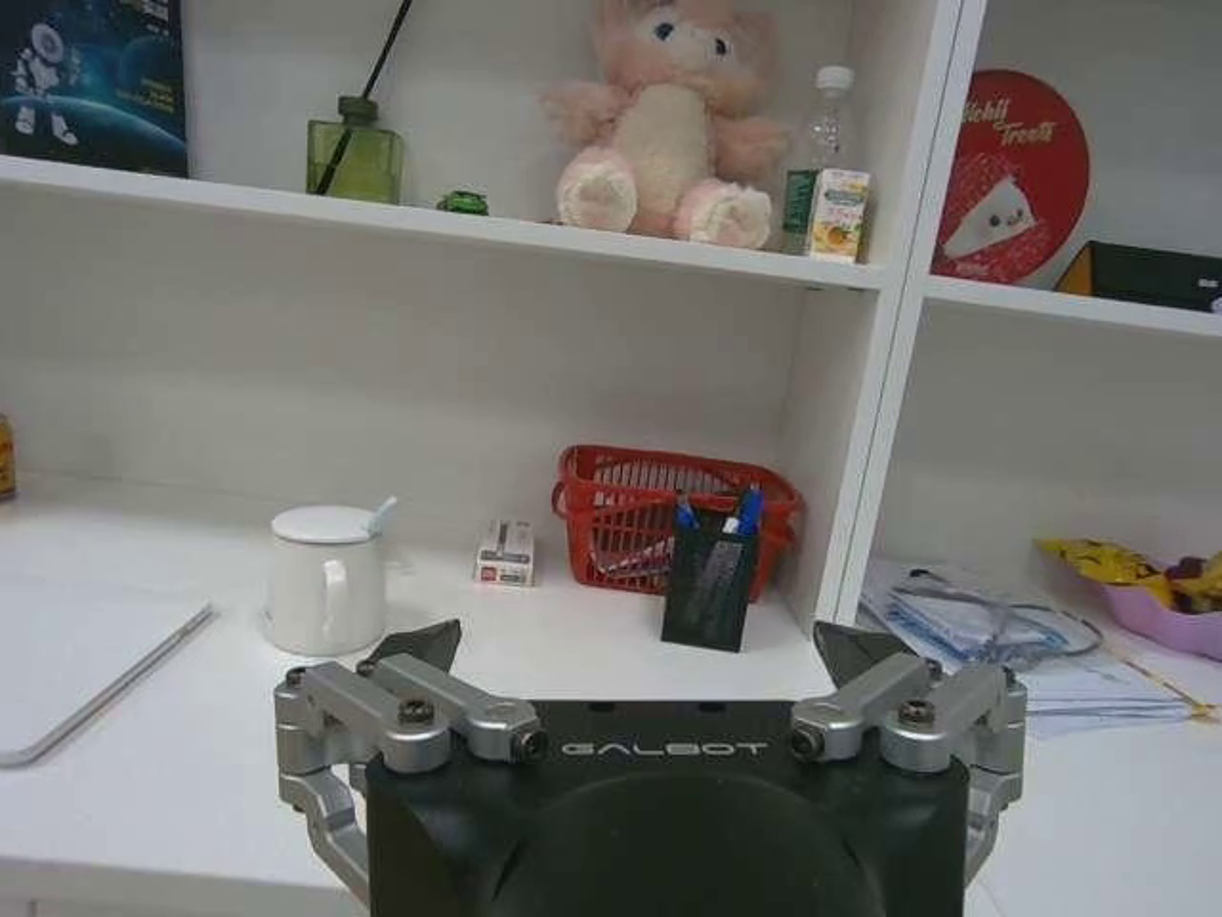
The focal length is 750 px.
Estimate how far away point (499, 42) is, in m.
0.801
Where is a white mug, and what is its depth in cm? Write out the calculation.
Position in the image: (323, 579)
Edge pixels: (272, 572), (386, 580)
Size in the image = sqrt((386 - 272)^2 + (580 - 572)^2) = 114 px
True size ≈ 8.5 cm
Depth = focal length * true size / size in the image = 750 * 8.5 / 114 = 55.9 cm
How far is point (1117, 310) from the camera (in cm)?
63.5
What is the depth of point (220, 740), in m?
0.463
